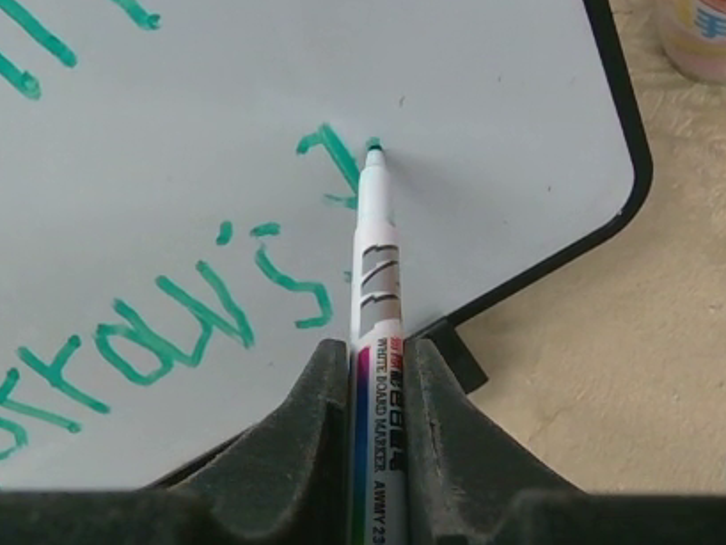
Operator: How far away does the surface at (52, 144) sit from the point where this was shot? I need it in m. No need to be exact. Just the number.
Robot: 0.18
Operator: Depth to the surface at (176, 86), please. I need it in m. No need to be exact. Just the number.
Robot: 0.18
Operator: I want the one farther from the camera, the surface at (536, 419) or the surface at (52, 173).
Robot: surface at (536, 419)
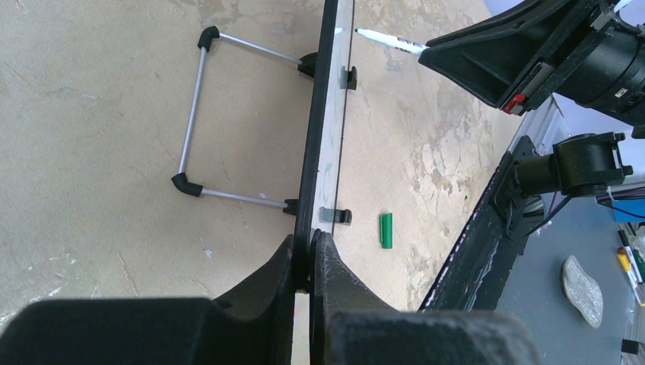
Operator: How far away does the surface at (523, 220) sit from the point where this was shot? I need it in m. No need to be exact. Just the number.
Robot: 0.55
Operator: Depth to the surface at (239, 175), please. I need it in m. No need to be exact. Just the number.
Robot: 0.30
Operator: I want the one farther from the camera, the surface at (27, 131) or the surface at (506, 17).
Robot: surface at (506, 17)
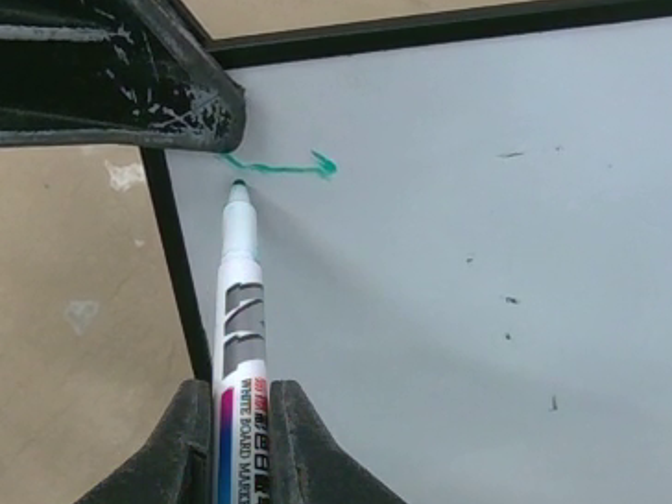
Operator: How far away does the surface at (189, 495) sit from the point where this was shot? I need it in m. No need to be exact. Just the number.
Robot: 0.09
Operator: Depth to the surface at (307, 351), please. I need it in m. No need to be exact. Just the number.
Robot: 0.24
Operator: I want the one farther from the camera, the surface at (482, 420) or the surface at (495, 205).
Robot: surface at (482, 420)
